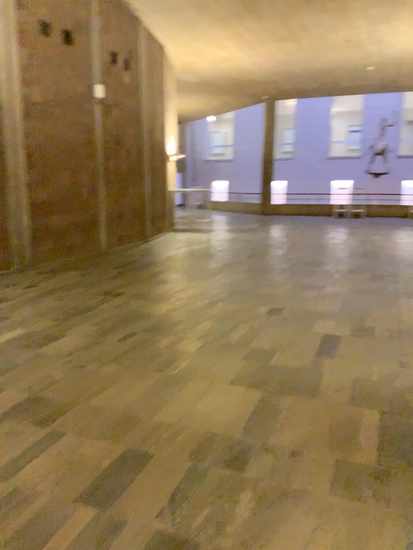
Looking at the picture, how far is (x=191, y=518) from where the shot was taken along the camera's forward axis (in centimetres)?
188

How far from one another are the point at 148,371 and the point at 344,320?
2177 millimetres

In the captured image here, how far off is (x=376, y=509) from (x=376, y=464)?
321 millimetres

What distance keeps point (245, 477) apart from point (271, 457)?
8.1 inches

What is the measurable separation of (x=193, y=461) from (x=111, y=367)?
1.30 m

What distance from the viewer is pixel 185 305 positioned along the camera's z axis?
4.95 metres

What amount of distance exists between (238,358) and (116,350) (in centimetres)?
99

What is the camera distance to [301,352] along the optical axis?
12.1ft

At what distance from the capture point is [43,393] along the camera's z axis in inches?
116

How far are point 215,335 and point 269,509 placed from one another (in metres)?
2.21

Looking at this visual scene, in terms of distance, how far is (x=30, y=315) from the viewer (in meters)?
4.57

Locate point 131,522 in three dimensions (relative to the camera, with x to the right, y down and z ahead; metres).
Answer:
(-0.30, 1.03, 1.85)

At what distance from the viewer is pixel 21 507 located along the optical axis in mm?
1941

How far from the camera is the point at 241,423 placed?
2609 mm

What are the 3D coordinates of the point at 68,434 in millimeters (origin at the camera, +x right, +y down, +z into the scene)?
(-740, 894, 2477)

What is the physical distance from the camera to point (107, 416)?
2654 millimetres

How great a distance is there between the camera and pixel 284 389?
304 cm

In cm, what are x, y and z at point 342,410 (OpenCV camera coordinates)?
(82, 85, 275)
